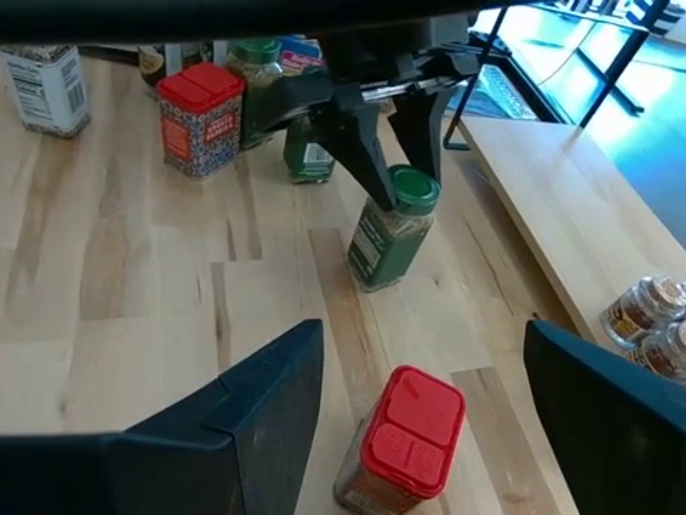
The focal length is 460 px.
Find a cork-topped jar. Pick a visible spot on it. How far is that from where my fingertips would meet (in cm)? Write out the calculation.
Where the fingertips would meet: at (429, 338), depth ≈ 10.9 cm
Cork-topped jar: at (649, 306), depth ≈ 35.8 cm
Forward = object depth - fingertip depth = 35.8 - 10.9 = 24.9 cm
Right of the fingertips ≈ 19.6 cm
Down from the fingertips ≈ 1.8 cm
Distance = sqrt(forward^2 + right^2 + down^2) = sqrt(24.9^2 + 19.6^2 + 1.8^2) = 31.7 cm
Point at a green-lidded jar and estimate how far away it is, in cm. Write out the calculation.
Pixel: (392, 231)
Edges: (360, 214), (419, 244)
Size in the image = sqrt((419 - 360)^2 + (244 - 214)^2) = 66 px
True size ≈ 5.3 cm
Distance = focal length * true size / size in the image = 460 * 5.3 / 66 = 36.9 cm
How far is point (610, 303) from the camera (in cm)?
41.8
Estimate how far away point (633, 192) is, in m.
0.554
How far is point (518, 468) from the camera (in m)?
0.341
